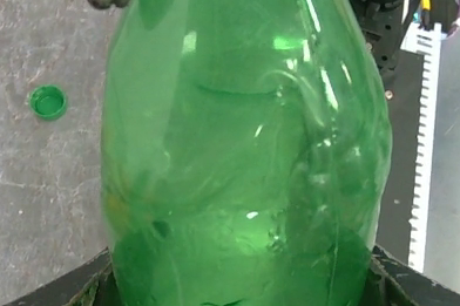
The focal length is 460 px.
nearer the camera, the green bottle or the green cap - The green bottle.
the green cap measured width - 3.1 cm.
